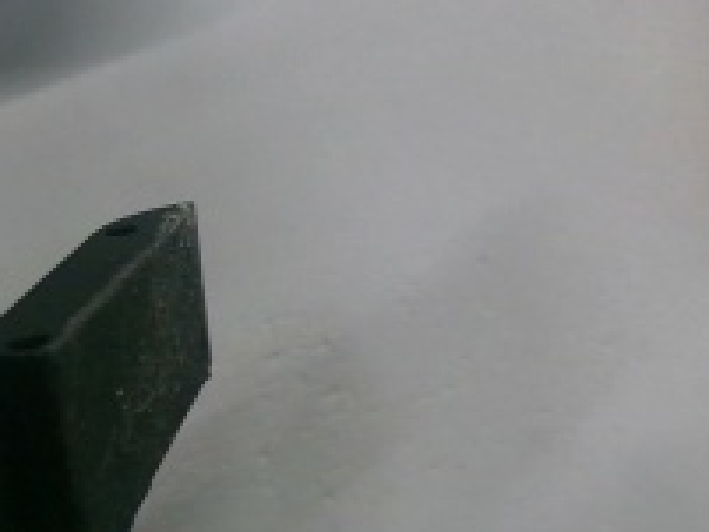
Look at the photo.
Q: How far does the surface at (x=481, y=8) lie from the point of view of this shot (mm)?
A: 190 millimetres
Q: How far does the surface at (x=679, y=509) lie from the point of view of this shot (mm)?
A: 137 millimetres
Q: How far does the surface at (x=573, y=36) lie from the point of view of this shot (mm)?
A: 189 millimetres
Q: How far does the surface at (x=121, y=509) lie from the point of view of this shot (mm)?
A: 85 millimetres
